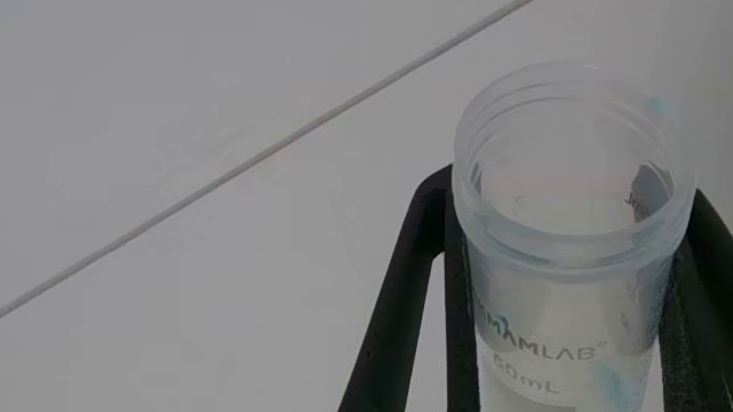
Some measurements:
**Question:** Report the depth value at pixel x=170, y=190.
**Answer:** Roughly 436 mm.

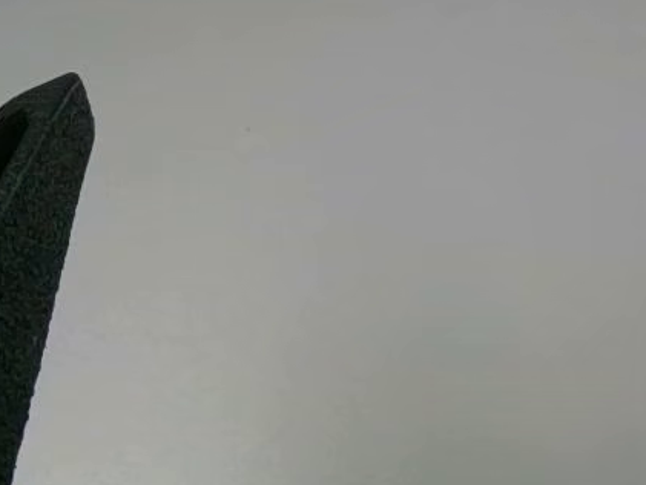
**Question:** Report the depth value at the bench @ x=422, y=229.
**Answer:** Roughly 296 mm.

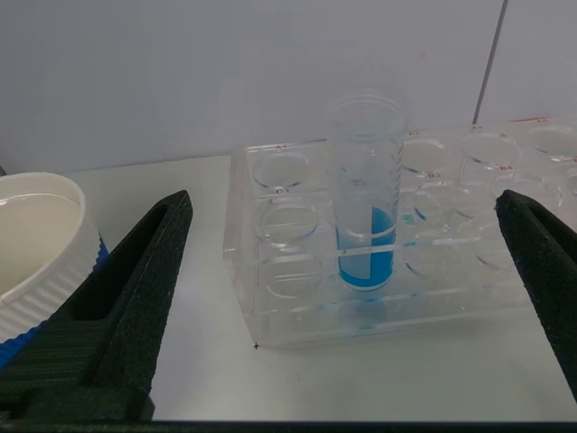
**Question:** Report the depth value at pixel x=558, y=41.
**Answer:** Roughly 292 mm.

